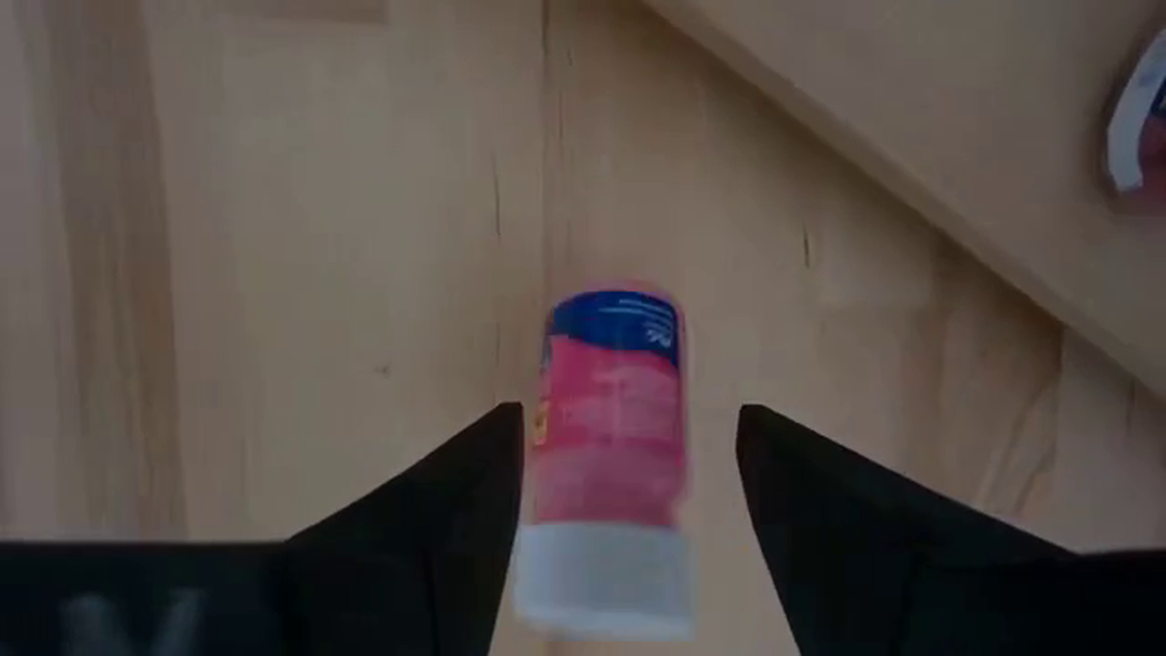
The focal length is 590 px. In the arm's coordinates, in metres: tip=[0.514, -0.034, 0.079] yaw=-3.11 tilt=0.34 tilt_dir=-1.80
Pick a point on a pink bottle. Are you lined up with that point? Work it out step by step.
Pink bottle: at (602, 565)
Spot straight below the gripper: (632, 426)
Error right in the image ≈ -0.007 m
Error up in the image ≈ -0.024 m
Image right, in the arm's axes = (cos(yaw), sin(yaw)) = (cos(-3.11), sin(-3.11)) = (-1.000, -0.032)
Image up, in the arm's axes = (-sin(yaw), cos(yaw)) = (0.032, -1.000)
Move = error right × image right + error up × image up = -0.007 × (-1.000, -0.032) + (-0.024) × (0.032, -1.000) = (0.006, 0.024) m
Goal = tip + move = (0.514, -0.034) + (0.006, 0.024) = (0.520, -0.010) m
Length of the move = √(0.006² + 0.024²) = 0.025 m
Lined up (within 0.02 m)? 0.025 ≥ 0.02, so no
